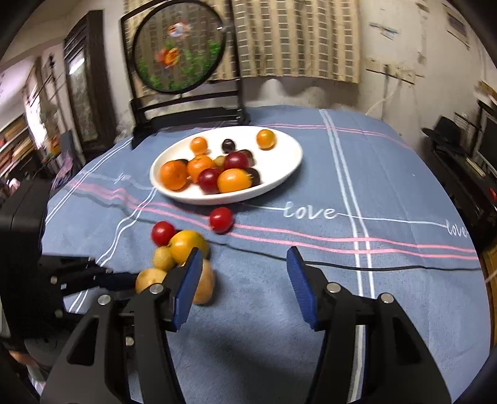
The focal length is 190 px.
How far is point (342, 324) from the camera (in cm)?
5.3
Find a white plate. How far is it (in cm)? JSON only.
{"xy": [275, 164], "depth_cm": 31.1}
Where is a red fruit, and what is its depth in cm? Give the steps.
Location: (221, 216)
Endpoints: (219, 207), (222, 232)
Size in pixels = √((222 − 219)² + (232 − 207)²) = 25 px
Physical size ≈ 3.0 cm
Depth = focal length × physical size / size in pixels = 190 × 3.0 / 25 = 22.8 cm
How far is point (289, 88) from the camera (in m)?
0.921
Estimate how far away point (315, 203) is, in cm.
23.5
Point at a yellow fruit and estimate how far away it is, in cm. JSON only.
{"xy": [183, 241], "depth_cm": 17.4}
